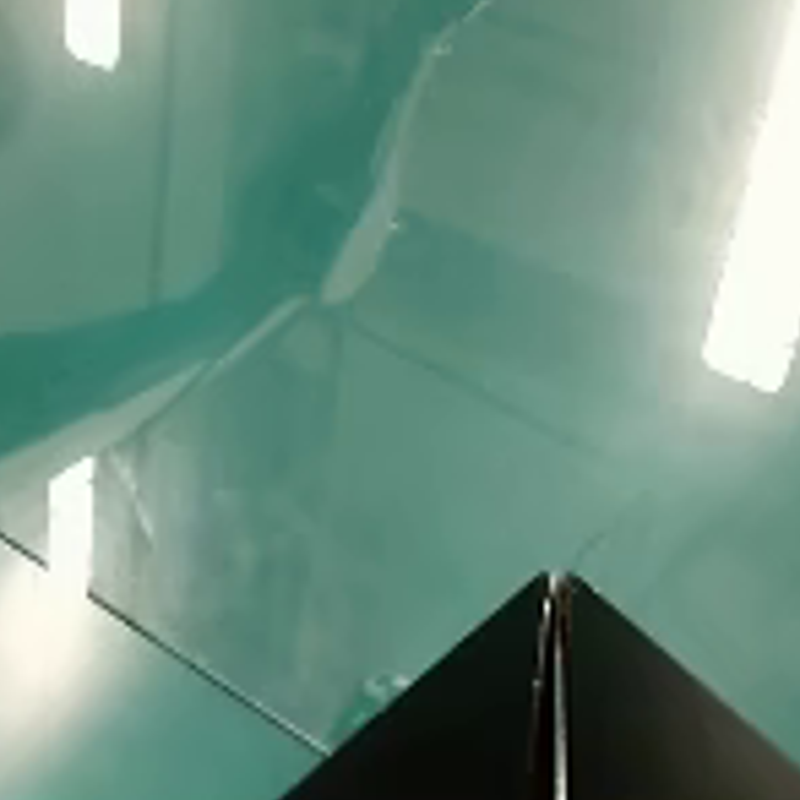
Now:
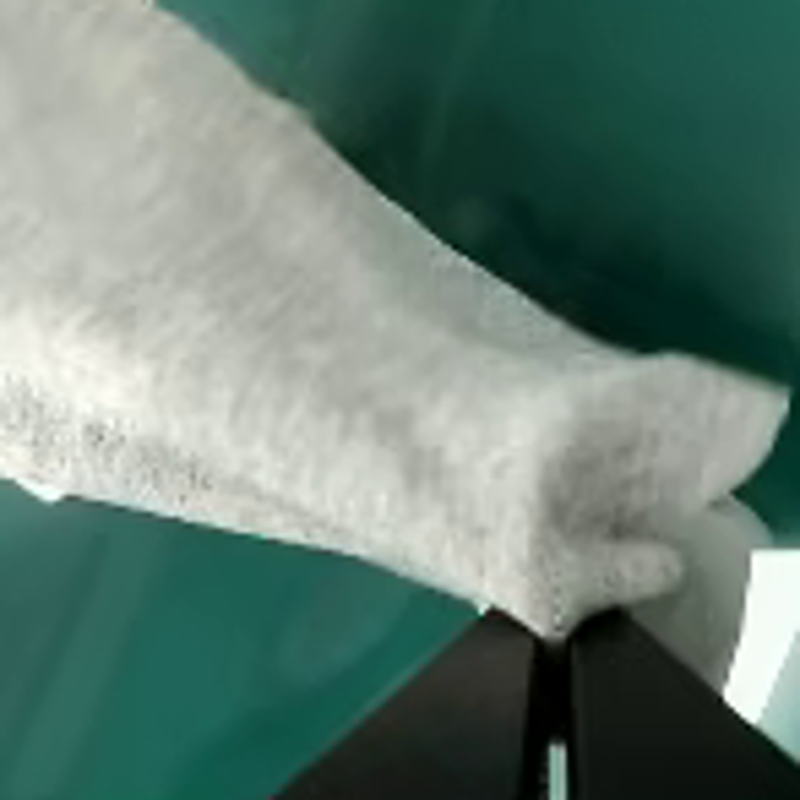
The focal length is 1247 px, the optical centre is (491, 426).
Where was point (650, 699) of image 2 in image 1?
on the gripper
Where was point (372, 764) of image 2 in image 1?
on the gripper
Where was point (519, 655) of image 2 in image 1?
on the gripper
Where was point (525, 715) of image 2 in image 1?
on the gripper
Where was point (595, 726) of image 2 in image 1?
on the gripper
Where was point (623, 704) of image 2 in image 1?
on the gripper
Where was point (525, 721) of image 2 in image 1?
on the gripper
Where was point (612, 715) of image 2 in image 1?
on the gripper
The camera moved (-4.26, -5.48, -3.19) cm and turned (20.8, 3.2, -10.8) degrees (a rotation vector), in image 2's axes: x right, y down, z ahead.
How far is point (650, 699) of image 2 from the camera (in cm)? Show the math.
Same point in image 1: it moves with the camera, so can't triangulate
Estimated depth: about 13.0 cm
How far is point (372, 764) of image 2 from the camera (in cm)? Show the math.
Same point in image 1: it moves with the camera, so can't triangulate
Estimated depth: about 11.2 cm
